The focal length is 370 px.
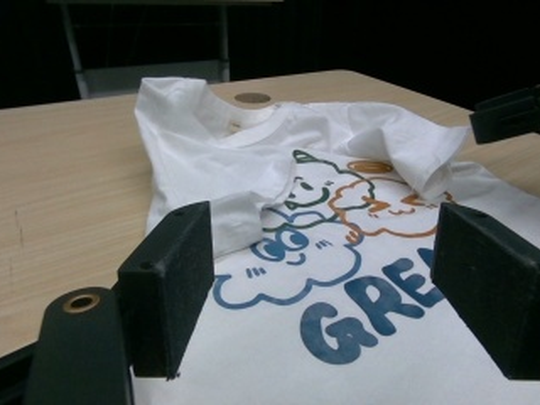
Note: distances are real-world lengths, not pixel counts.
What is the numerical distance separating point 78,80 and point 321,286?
1.94m

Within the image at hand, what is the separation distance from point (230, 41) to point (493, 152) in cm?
201.1

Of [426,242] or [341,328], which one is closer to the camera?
[341,328]

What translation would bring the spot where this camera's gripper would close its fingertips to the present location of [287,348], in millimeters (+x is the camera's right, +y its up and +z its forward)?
(-8, -64, 65)

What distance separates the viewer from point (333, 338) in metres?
0.18

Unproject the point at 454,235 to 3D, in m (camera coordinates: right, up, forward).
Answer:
(0.047, -0.008, 0.091)

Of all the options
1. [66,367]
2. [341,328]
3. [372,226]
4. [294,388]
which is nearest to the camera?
[66,367]

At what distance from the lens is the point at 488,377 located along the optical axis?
16.4cm

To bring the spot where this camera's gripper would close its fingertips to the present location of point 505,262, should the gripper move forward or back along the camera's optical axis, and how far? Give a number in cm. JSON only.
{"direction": "back", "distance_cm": 3.9}

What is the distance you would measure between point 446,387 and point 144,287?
0.15 metres

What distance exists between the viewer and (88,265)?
22.2cm

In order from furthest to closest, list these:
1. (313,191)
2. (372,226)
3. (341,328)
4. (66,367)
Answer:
(313,191) > (372,226) > (341,328) > (66,367)

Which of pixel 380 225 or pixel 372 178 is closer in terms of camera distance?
pixel 380 225

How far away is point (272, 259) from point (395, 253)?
3.22 inches

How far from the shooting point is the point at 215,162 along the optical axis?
30.2 cm

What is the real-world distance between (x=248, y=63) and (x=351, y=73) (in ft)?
5.74

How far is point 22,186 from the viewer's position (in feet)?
0.97

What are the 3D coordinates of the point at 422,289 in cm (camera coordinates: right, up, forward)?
(9.0, -5.1, 21.1)

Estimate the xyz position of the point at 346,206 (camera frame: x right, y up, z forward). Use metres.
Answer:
(0.060, -0.003, 0.283)

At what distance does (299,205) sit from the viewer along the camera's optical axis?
11.14 inches

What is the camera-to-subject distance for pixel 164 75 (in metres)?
1.99

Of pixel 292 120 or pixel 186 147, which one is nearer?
pixel 186 147

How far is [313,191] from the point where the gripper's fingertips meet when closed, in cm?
18.9

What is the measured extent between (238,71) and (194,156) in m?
2.11

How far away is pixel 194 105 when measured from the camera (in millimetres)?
330

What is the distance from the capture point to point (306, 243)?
244 mm

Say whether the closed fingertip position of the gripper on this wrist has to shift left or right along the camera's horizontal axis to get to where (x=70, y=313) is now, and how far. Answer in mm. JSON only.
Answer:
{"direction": "left", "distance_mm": 50}
